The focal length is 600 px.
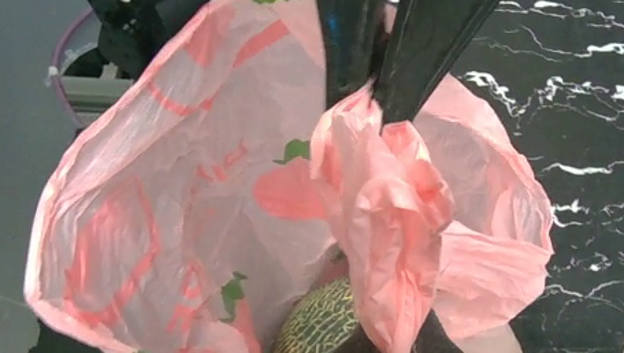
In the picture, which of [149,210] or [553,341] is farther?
[553,341]

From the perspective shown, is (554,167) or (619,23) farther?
(619,23)

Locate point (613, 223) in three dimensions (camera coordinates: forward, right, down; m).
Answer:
(0.474, 0.258, 0.039)

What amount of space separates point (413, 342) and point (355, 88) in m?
0.054

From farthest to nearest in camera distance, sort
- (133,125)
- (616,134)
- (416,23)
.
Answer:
(616,134) → (133,125) → (416,23)

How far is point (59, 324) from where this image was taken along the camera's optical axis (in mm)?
202

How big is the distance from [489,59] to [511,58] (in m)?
0.022

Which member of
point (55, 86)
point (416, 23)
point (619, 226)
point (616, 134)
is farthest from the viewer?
point (55, 86)

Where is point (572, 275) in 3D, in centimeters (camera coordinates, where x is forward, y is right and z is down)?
(45.3, 21.2, 8.0)

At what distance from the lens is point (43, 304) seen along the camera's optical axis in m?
0.203

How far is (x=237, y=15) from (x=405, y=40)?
149 millimetres

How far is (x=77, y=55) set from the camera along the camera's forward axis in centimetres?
58.8

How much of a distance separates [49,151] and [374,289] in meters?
0.494

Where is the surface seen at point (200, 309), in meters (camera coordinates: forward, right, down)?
(0.274, -0.049, 0.060)

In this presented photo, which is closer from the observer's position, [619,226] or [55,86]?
[619,226]

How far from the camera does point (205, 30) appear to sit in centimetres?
24.9

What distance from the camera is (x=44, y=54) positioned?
1.936ft

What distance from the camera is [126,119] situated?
0.231 meters

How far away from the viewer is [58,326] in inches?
7.95

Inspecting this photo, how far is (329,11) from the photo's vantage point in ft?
0.387

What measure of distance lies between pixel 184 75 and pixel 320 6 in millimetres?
139

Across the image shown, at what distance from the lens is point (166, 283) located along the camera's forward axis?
25.8cm

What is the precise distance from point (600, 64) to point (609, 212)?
0.540 feet
